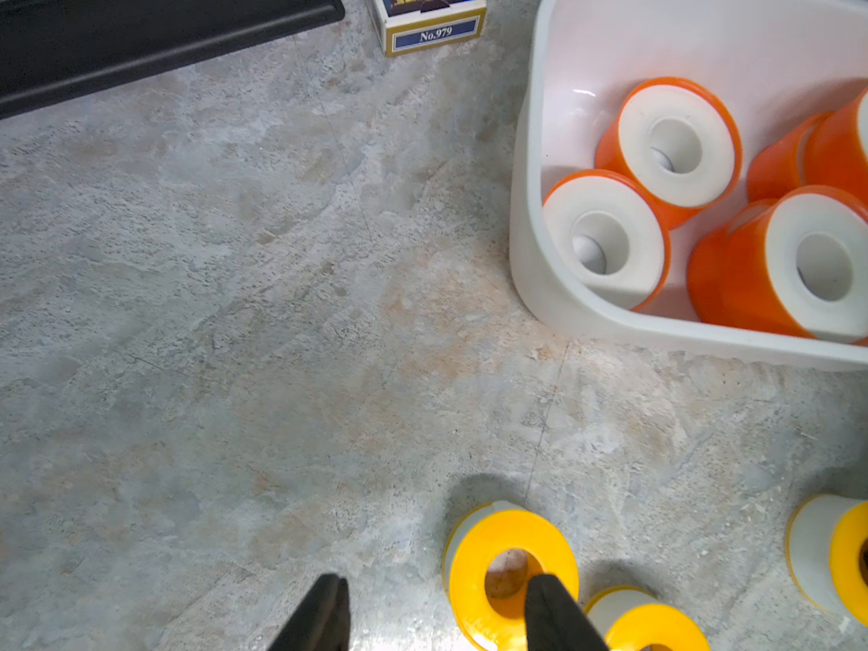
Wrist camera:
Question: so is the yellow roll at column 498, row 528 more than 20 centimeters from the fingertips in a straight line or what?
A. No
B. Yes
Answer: A

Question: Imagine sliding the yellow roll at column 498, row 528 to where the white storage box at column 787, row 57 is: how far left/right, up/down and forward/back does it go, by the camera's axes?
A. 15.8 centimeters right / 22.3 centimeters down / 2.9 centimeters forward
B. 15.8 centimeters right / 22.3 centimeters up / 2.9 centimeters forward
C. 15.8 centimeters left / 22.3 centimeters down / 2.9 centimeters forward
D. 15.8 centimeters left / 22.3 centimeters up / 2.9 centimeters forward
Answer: B

